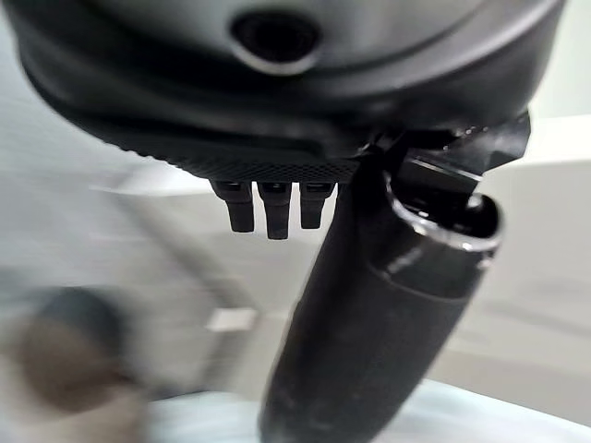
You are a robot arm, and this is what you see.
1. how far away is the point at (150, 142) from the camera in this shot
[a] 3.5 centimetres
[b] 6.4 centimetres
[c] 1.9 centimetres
[b]
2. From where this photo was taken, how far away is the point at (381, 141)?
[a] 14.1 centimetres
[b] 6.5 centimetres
[b]
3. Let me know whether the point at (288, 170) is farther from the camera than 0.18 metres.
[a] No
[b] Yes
[a]
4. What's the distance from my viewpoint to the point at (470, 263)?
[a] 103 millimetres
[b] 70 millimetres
[b]
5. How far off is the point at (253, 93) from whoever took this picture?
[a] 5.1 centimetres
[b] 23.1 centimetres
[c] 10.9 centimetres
[a]
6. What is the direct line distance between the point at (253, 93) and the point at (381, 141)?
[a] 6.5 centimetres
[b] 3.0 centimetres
[b]
